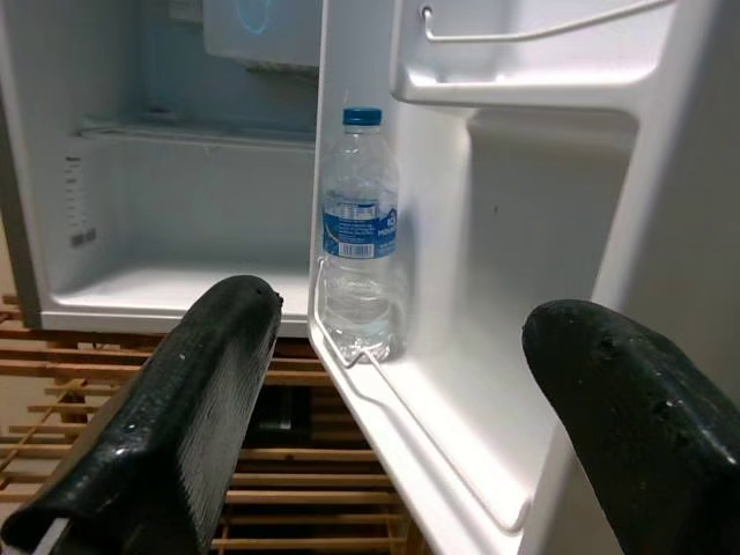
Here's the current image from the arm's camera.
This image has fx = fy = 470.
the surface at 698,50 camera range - 11 centimeters
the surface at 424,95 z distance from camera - 26 centimeters
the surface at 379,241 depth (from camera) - 36 centimeters
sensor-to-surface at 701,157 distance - 12 centimeters
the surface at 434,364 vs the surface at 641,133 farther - the surface at 434,364
